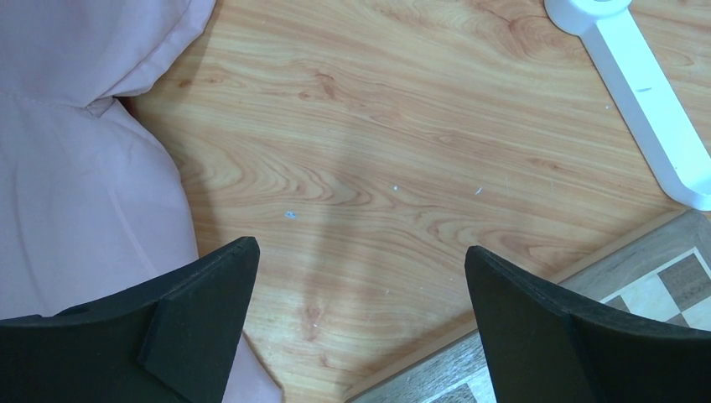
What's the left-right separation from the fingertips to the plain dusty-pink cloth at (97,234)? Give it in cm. left by 16.3 centimeters
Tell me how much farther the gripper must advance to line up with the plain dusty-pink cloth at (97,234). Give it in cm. 4.3 centimeters
